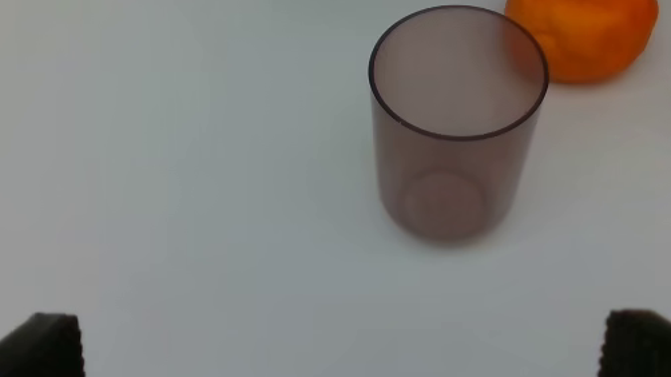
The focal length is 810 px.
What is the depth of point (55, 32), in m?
0.489
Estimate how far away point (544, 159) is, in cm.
41.9
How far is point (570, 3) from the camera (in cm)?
41.5
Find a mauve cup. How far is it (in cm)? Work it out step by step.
Pixel: (460, 76)
Endpoints: (453, 7), (472, 235)
Span in the image = √((472 − 453)² + (235 − 7)²) = 229 px
Real span ≈ 10.7 cm
Depth = focal length × real span / span in the image = 810 × 10.7 / 229 = 37.8 cm
